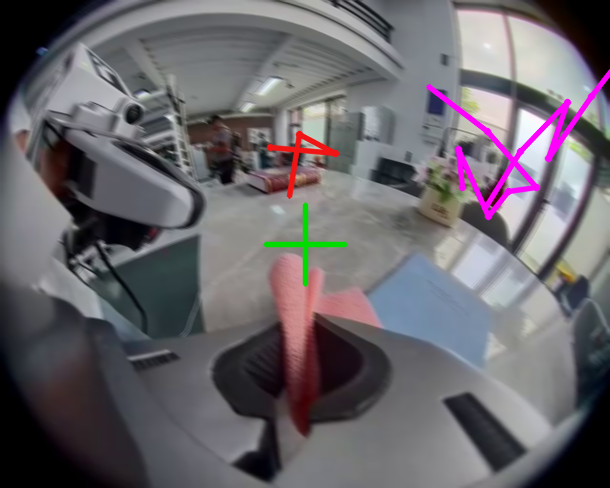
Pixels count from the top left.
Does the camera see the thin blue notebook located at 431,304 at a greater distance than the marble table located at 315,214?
no
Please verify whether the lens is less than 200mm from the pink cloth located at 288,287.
yes
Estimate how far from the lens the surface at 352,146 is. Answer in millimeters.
approx. 2602mm
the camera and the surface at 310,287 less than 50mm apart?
no
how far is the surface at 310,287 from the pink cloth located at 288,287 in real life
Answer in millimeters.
approx. 19mm
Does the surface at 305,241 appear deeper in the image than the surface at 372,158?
no
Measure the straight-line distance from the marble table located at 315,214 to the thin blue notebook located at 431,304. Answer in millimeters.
approx. 251mm
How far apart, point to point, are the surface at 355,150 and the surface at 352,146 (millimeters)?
approx. 113mm
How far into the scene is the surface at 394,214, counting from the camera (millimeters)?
approx. 323mm
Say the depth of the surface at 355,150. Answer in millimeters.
approx. 2589mm
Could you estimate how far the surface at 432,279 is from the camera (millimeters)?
approx. 152mm
